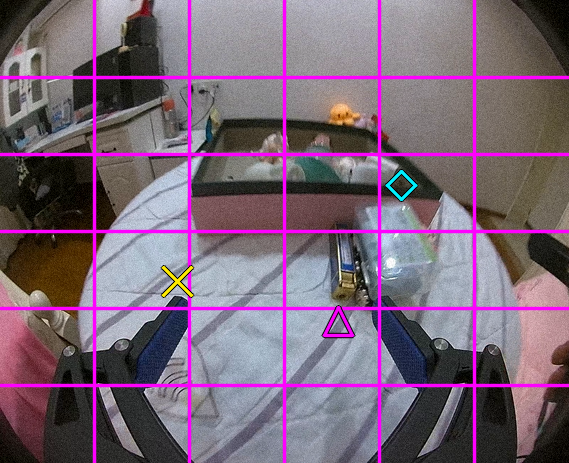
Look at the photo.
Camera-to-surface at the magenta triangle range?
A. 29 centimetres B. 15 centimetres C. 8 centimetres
B
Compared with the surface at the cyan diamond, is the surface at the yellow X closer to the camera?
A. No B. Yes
B
